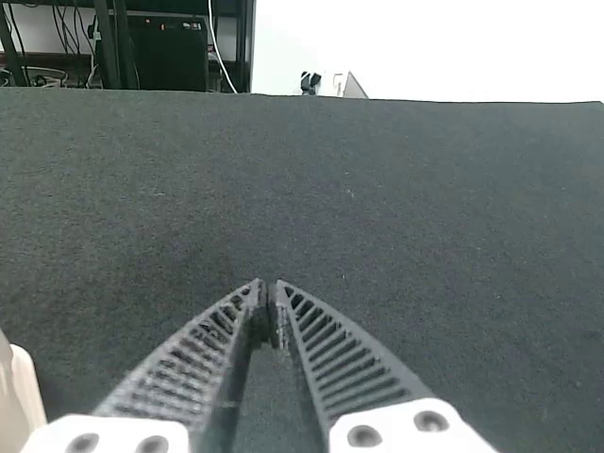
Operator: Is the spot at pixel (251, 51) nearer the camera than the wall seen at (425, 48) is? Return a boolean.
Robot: False
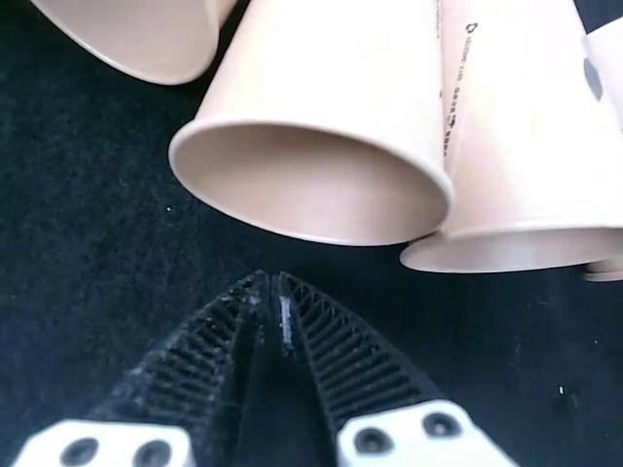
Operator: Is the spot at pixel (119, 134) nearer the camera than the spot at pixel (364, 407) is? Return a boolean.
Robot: False
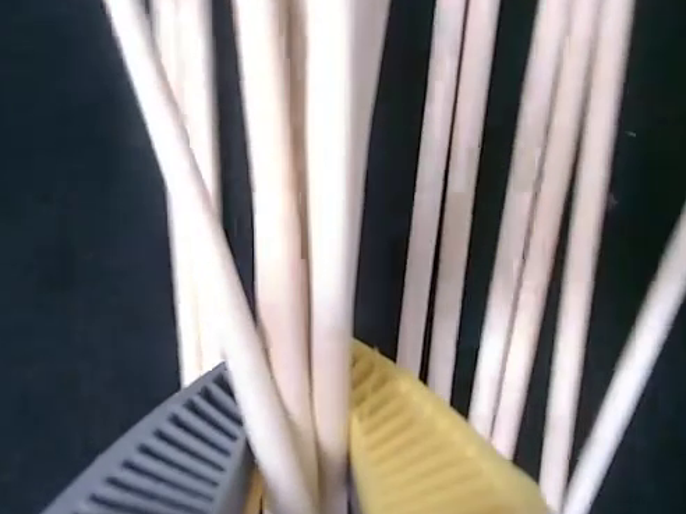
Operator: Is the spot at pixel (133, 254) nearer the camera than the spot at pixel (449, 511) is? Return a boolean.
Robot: False
